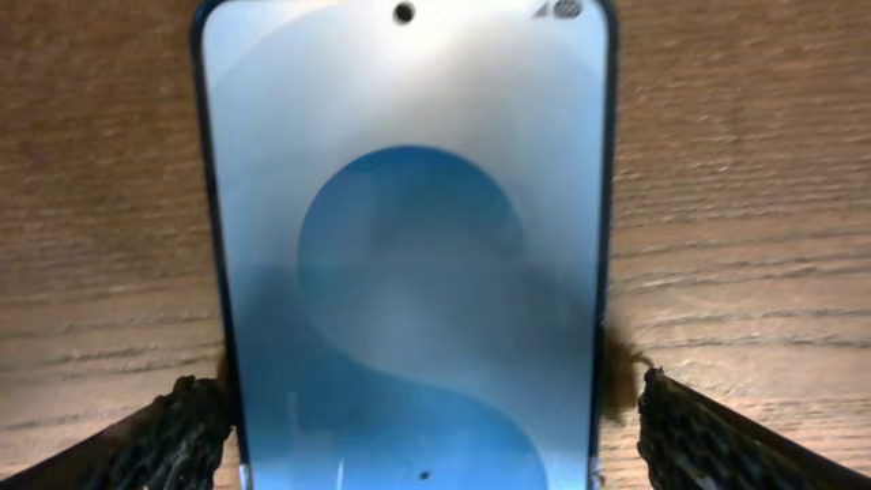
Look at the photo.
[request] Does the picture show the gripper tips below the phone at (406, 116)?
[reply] Yes.
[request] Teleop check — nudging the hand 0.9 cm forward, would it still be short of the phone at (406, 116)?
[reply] Yes.
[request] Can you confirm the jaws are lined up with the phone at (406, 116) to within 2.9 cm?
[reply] No.
